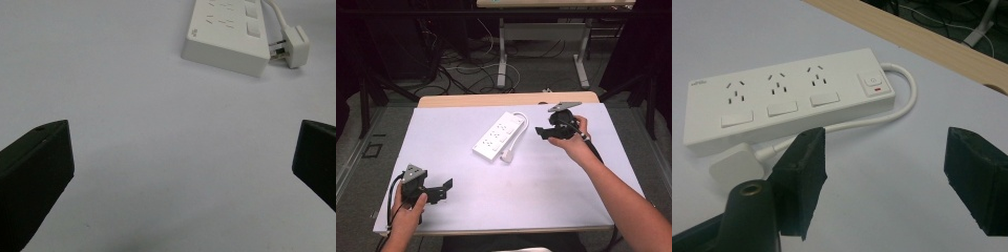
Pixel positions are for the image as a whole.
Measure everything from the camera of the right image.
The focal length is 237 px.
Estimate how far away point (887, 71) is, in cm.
31.5
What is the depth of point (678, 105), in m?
0.270
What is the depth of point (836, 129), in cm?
23.4
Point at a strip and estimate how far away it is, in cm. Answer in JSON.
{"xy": [786, 98], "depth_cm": 25.0}
